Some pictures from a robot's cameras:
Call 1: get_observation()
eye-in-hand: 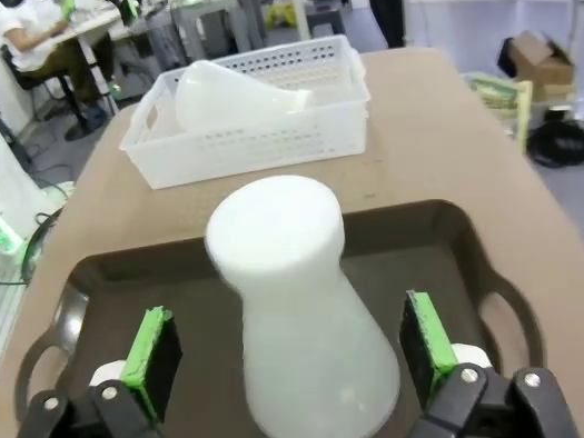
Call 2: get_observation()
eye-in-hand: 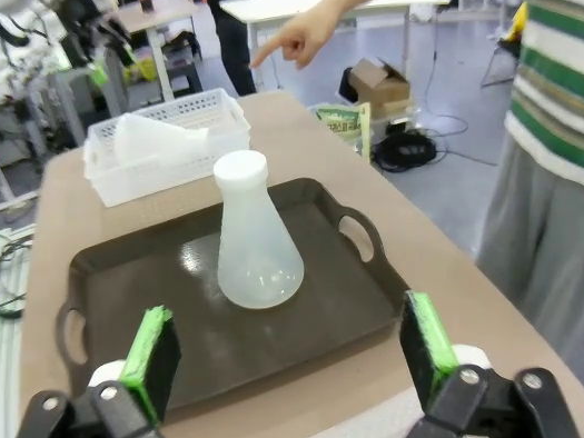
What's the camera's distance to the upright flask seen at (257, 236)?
404 mm
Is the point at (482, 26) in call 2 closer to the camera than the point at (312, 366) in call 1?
no
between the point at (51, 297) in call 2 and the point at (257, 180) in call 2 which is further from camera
the point at (51, 297) in call 2
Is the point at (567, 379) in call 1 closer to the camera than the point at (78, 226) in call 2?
yes
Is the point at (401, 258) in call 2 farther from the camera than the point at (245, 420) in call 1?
yes
